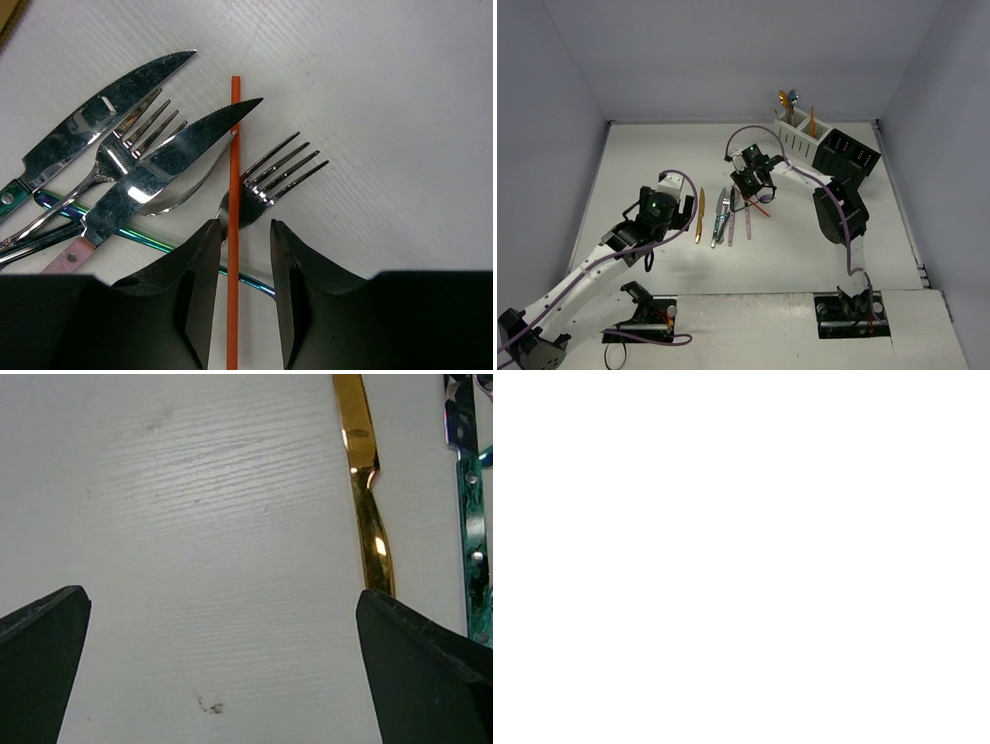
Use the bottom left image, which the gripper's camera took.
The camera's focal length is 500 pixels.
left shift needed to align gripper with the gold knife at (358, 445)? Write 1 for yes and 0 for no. 0
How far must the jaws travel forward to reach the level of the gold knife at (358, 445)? 157 mm more.
